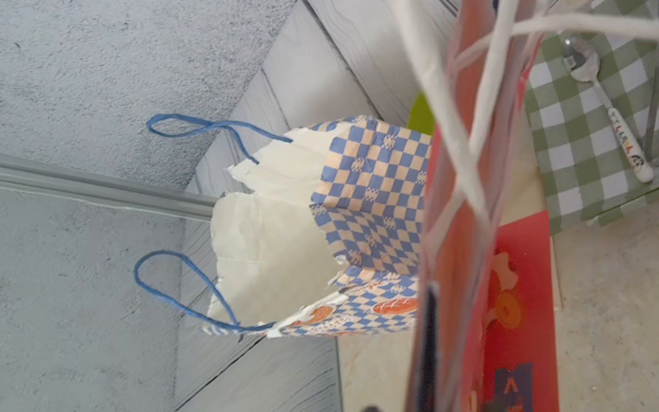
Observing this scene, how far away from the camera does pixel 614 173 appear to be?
38.7 cm

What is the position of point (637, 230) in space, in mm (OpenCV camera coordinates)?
(284, 24, 368)

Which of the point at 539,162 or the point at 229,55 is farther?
the point at 229,55

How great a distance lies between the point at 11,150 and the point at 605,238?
2.519ft

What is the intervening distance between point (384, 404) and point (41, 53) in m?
0.59

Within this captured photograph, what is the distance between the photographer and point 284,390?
2.475ft

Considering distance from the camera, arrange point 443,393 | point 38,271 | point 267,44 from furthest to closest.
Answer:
point 38,271 > point 267,44 > point 443,393

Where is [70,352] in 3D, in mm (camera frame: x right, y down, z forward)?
(-310, 166, 683)

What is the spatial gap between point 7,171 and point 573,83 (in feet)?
2.40

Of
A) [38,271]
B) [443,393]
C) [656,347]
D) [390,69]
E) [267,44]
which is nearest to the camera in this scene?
[443,393]

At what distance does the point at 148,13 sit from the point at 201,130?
0.638ft

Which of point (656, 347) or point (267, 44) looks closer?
point (656, 347)

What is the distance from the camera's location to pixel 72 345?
686mm

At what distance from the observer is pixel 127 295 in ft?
2.43

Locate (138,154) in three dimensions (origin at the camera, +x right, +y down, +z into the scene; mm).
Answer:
(-276, -77, 769)

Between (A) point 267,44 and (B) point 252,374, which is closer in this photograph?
(A) point 267,44

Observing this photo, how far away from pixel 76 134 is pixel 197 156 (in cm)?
15.5

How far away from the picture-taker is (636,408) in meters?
0.35

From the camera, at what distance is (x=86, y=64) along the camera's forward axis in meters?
0.63

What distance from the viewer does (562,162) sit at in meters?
0.44

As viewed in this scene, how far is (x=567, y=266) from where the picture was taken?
42.5 centimetres

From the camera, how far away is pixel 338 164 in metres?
0.36

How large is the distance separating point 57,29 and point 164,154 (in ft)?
0.75
